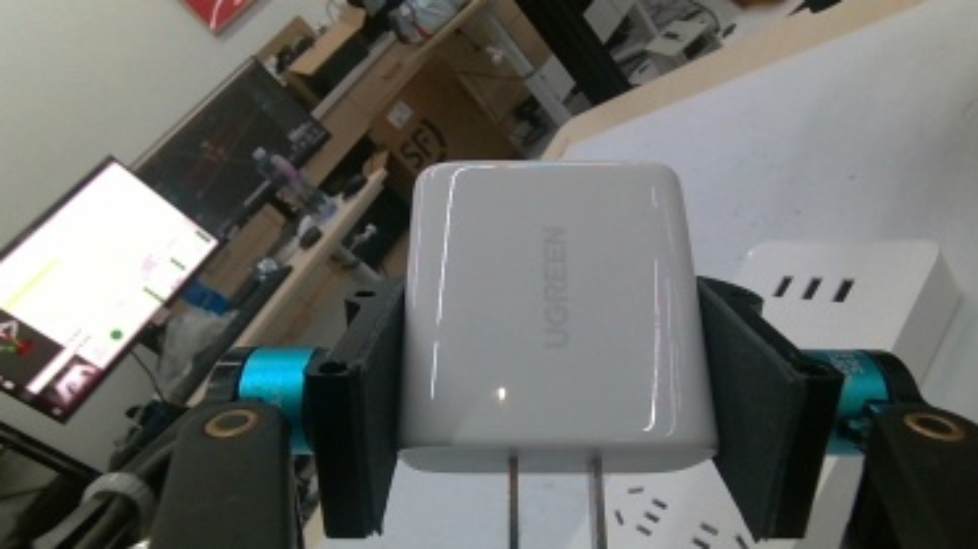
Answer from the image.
I'm about to grab the white plug-in charger. How wide is it?

Something like 51 millimetres.

